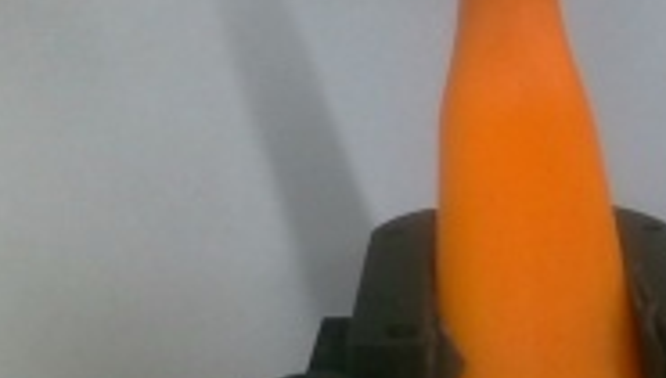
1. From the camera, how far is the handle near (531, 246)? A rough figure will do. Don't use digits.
Nine centimetres.
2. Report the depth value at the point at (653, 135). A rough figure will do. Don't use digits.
Twenty centimetres.
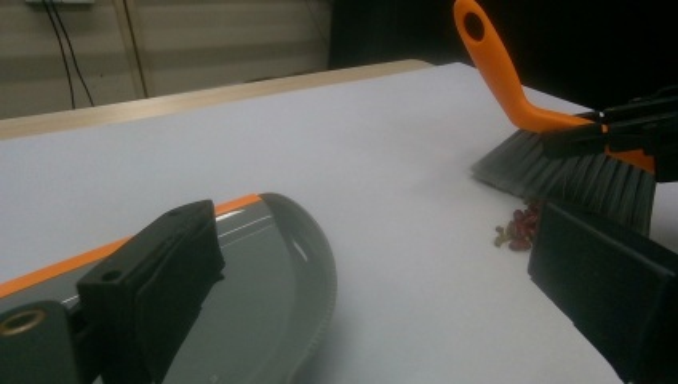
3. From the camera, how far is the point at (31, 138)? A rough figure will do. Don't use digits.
Thirty centimetres.
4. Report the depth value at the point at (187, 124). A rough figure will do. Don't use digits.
Thirty-six centimetres.
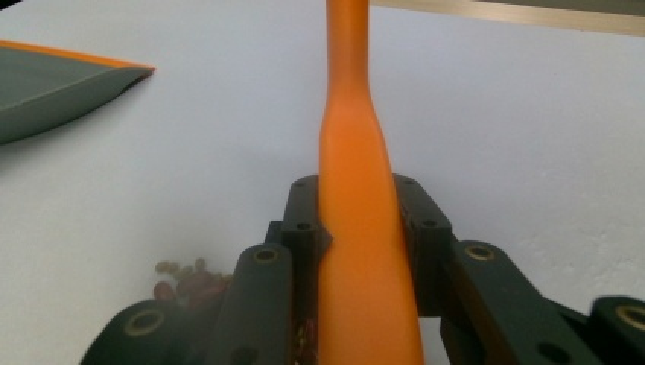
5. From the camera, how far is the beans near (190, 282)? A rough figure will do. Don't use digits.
Fifteen centimetres.
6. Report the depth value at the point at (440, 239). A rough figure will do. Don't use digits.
Seven centimetres.
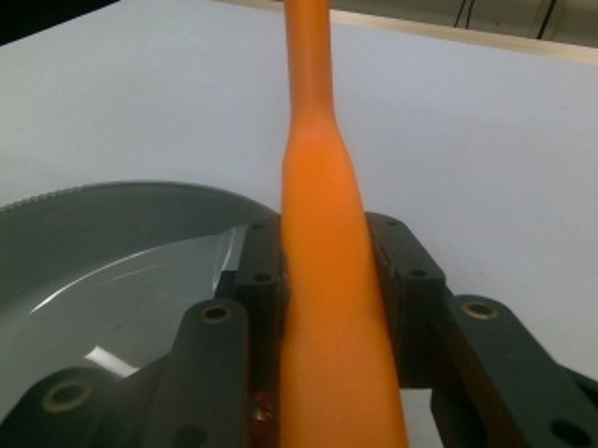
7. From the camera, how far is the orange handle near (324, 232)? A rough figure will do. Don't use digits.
Ten centimetres.
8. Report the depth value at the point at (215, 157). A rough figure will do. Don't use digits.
Twenty-four centimetres.
